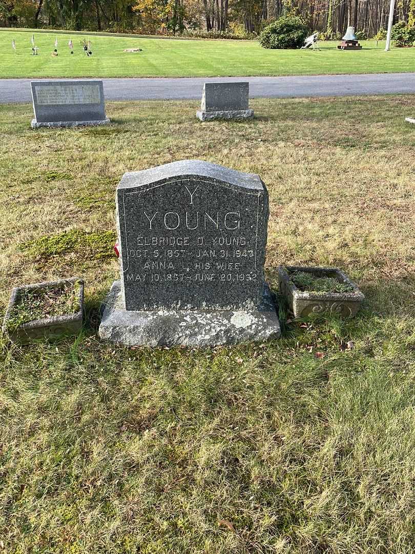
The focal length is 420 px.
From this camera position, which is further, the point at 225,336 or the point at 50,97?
the point at 50,97

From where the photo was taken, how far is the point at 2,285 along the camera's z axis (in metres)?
4.29

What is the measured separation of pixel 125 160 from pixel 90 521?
728 cm

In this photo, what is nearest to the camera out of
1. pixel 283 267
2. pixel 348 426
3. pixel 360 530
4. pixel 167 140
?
pixel 360 530

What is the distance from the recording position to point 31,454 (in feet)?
8.27

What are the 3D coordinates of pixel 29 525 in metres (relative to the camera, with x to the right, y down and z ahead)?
(-0.91, 1.28, 2.17)

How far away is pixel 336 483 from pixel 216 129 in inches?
397

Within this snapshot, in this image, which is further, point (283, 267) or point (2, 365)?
point (283, 267)

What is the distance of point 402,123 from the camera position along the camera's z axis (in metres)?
11.6

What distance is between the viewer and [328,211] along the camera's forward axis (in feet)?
20.5

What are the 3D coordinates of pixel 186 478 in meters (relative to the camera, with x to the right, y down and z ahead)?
(-0.12, 1.15, 2.40)

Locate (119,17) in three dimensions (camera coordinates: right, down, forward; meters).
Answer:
(-12.60, -37.00, 60.09)

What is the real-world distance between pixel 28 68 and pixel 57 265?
23.6m

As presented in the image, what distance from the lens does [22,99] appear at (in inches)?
595

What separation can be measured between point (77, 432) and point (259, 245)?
194 centimetres

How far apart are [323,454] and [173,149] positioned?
7.88 metres

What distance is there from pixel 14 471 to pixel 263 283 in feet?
8.42

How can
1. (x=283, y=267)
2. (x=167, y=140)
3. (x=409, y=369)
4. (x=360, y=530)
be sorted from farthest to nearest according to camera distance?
(x=167, y=140), (x=283, y=267), (x=409, y=369), (x=360, y=530)

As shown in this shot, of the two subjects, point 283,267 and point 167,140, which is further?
point 167,140

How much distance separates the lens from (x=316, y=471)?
2.42 meters

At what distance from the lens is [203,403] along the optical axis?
2.89m

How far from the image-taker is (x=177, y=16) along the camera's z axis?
178 feet

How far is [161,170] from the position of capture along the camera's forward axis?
11.3 feet
